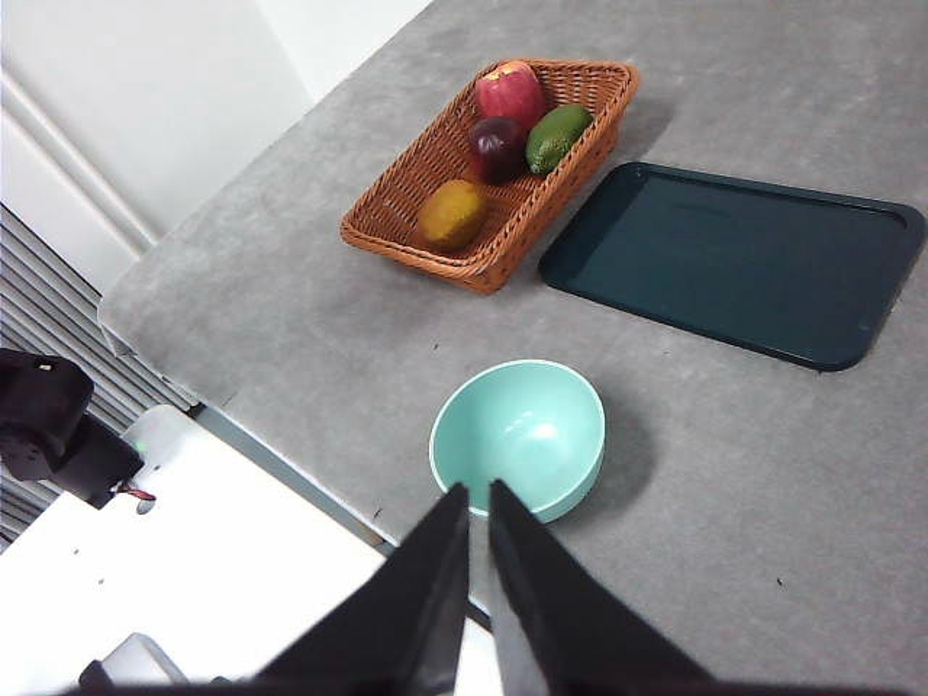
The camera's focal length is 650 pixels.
The wicker basket sits 65.0 cm from the camera.
Comparing the dark tray and the red fruit seen at 508,90, the smaller distance from the camera belongs to the dark tray.
The estimate for the length of the dark tray is 26.6 cm.
From the lens, the mint-green bowl is about 48.3 cm away.
